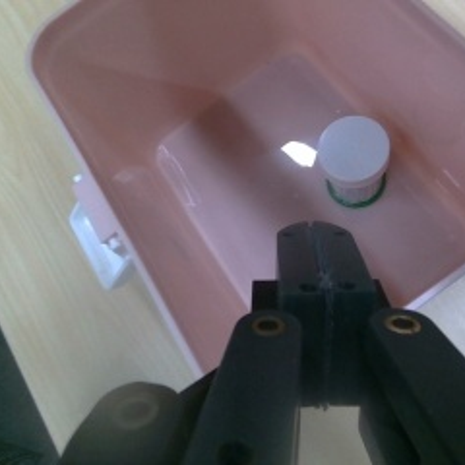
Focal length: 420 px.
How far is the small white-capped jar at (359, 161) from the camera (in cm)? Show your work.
Actual size ~ 3.9 cm
Edge pixels: (316, 161), (388, 161)
Size in the image = 388 - 316 = 72 px
Distance from the camera = focal length * actual size / size in the image = 420 * 3.9 / 72 = 22.8 cm
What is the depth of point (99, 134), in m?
0.268
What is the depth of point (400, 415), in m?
0.061
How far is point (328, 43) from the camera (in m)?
0.295
